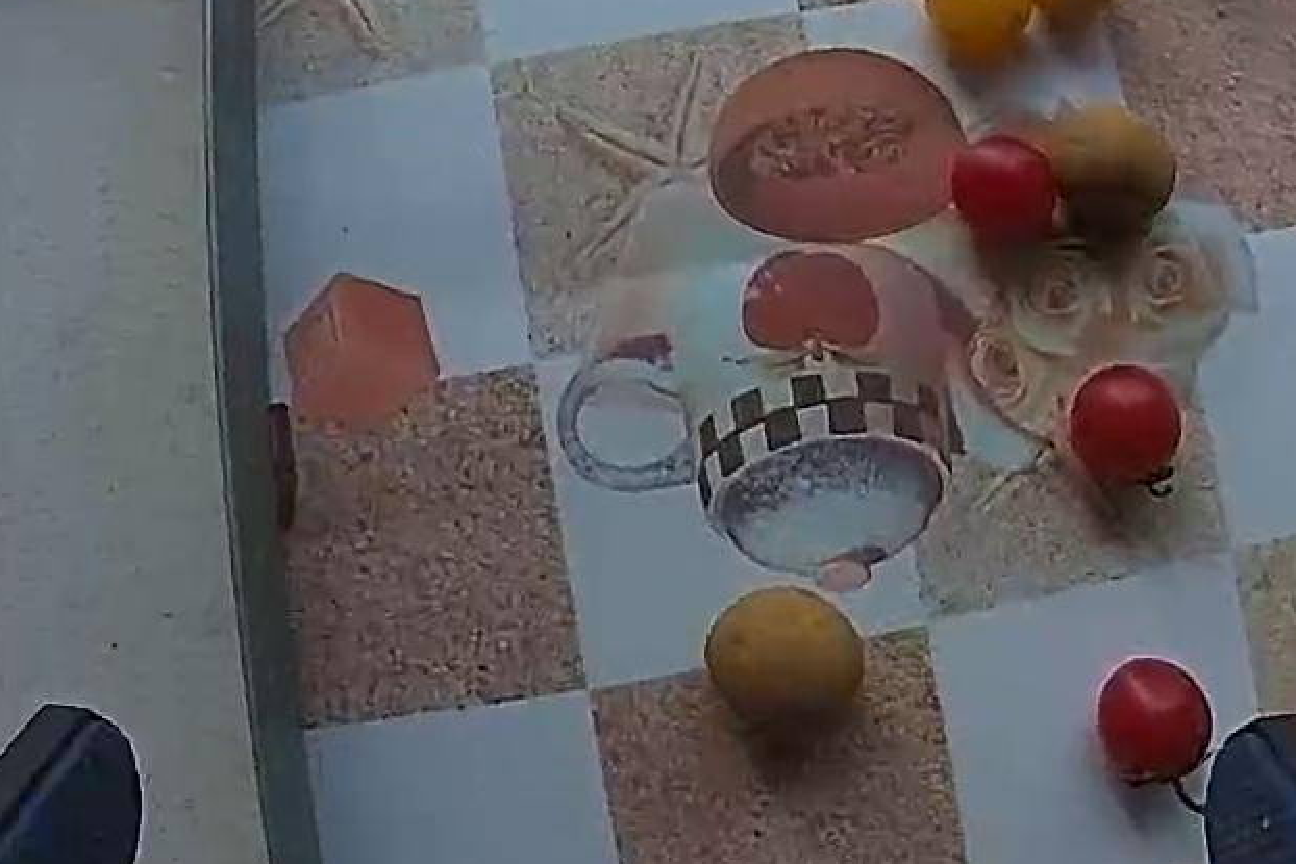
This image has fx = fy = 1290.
To push the red cherry tomato located at <1144, 715> toward the tan round fruit located at <784, 658>, should I put my hand on the left or right side of the red cherry tomato located at <1144, 715>, as seen from the camera? Answer: Right.
What sign is the red cherry tomato located at <1144, 715>'s horizontal offset from centre if leftward counts as positive, negative or positive? Answer: Negative.
